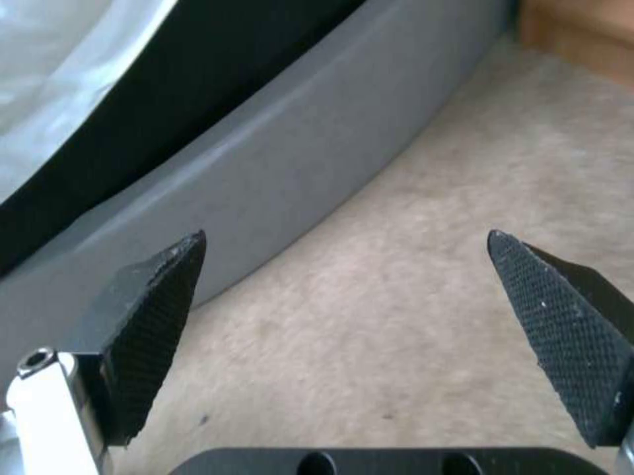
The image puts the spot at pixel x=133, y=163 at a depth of 13.8 inches.
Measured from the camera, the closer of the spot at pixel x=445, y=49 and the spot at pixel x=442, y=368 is the spot at pixel x=442, y=368.
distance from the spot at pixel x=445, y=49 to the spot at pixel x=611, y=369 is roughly 19.8 inches
